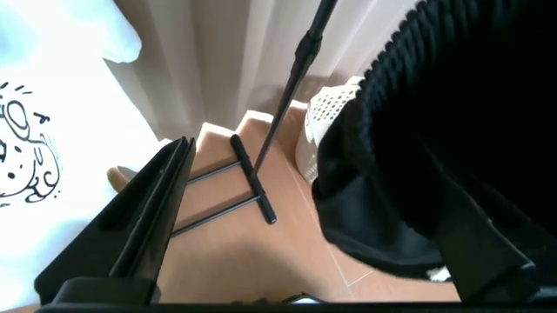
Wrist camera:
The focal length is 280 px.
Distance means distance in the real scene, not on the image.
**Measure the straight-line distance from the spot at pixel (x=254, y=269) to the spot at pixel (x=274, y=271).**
8.1 centimeters.

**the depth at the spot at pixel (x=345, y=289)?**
114.5 centimeters.

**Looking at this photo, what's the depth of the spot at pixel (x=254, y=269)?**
111.2 centimeters.

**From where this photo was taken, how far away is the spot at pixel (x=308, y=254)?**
117.6 centimeters.

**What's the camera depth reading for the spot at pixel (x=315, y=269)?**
115.7 centimeters.

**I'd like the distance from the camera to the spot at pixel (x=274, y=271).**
112.4 centimeters.

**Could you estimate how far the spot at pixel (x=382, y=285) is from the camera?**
117.2 centimeters.

